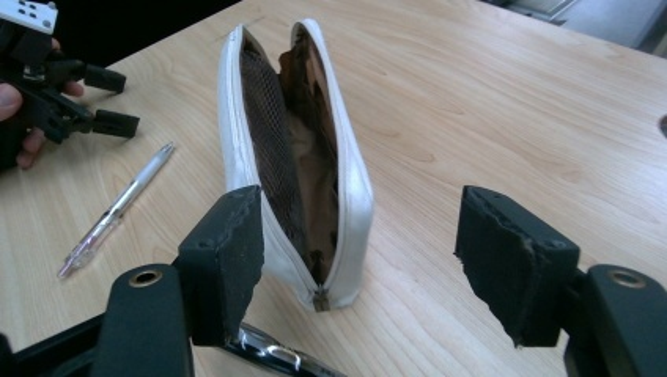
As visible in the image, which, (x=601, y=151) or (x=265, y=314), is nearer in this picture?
(x=265, y=314)

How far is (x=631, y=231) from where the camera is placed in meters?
0.233

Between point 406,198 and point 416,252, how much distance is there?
4.7 cm

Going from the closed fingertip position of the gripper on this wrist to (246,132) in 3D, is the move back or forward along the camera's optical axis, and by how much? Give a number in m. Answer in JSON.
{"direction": "forward", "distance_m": 0.058}

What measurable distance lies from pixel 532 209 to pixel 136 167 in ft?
1.162

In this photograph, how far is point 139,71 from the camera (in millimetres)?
442

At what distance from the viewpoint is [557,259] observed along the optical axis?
0.068 m

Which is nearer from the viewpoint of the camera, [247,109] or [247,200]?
[247,200]

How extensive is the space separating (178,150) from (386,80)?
0.741 feet

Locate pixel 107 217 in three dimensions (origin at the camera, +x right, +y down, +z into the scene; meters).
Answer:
(-0.191, 0.025, 0.289)

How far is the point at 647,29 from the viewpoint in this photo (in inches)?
47.70

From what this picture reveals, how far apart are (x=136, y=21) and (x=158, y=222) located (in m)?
0.615

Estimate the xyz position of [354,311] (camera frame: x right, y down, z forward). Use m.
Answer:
(0.015, 0.082, 0.226)

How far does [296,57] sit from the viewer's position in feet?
1.006

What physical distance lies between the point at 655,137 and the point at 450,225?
0.622ft

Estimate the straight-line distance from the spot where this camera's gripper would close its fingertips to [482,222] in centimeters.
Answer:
3.9

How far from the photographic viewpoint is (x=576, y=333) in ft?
0.222

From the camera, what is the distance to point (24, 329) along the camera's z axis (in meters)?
0.250

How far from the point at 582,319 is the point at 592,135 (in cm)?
28.7

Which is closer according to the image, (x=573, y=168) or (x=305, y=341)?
(x=305, y=341)

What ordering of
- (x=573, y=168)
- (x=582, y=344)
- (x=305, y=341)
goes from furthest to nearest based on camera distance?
(x=573, y=168) > (x=305, y=341) > (x=582, y=344)

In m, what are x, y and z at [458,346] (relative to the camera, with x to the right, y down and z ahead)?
(0.076, 0.096, 0.206)

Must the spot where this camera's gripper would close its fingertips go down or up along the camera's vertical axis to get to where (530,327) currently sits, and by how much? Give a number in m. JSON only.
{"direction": "down", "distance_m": 0.024}

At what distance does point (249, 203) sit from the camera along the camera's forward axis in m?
0.093

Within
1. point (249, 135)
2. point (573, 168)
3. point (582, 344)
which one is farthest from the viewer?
point (573, 168)

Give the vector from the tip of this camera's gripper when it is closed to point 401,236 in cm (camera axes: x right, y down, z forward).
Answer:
(4.3, 2.9, 14.2)

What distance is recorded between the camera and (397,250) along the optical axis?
0.813 feet
